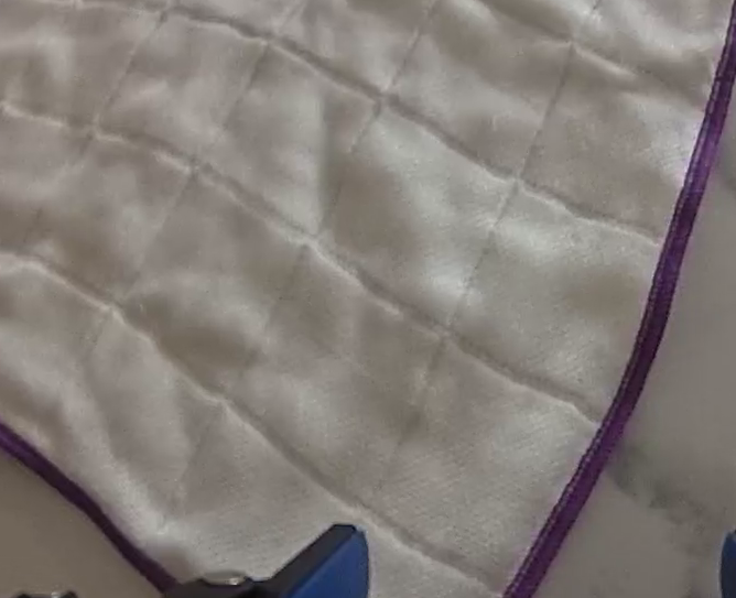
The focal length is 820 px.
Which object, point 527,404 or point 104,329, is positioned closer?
point 527,404

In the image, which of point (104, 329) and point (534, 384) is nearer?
point (534, 384)

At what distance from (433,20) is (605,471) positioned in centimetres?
12.9

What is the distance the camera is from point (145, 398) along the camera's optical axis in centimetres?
18.8

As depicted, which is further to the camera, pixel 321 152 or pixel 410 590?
pixel 321 152

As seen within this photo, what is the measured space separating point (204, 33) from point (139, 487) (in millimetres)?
130

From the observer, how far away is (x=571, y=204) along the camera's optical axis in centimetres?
18.7

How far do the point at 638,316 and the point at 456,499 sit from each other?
56mm

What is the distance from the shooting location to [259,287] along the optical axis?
0.19m

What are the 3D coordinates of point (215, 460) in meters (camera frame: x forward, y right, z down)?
(0.180, -0.035, 0.035)

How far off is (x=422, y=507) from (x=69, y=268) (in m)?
0.11

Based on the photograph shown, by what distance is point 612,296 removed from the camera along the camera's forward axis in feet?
0.58

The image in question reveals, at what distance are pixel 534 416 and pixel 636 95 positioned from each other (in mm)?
87

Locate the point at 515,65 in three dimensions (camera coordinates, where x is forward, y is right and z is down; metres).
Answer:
(0.205, 0.036, -0.061)

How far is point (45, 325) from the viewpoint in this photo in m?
0.20

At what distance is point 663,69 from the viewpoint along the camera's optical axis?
19.6 cm

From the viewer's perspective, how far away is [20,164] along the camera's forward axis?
228 millimetres

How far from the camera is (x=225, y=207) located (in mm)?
205

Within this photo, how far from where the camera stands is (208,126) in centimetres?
21.7

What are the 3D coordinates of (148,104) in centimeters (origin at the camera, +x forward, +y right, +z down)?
(22.6, -6.5, -5.5)

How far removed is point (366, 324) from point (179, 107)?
88 millimetres
